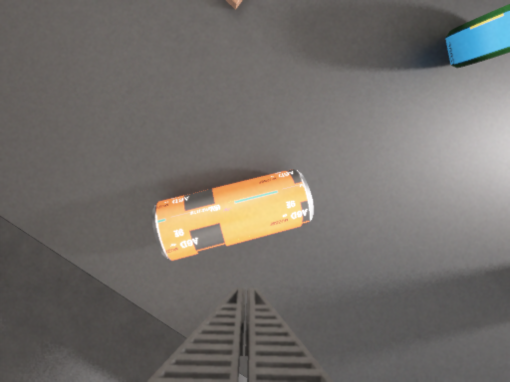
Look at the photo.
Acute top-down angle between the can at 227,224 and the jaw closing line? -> approx. 15 deg
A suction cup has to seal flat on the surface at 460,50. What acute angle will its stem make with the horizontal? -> approx. 7 deg
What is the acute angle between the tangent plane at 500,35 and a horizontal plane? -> approx. 54 deg
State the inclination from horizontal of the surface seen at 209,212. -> approx. 28 deg
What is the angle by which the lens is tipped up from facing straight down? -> approx. 13 deg
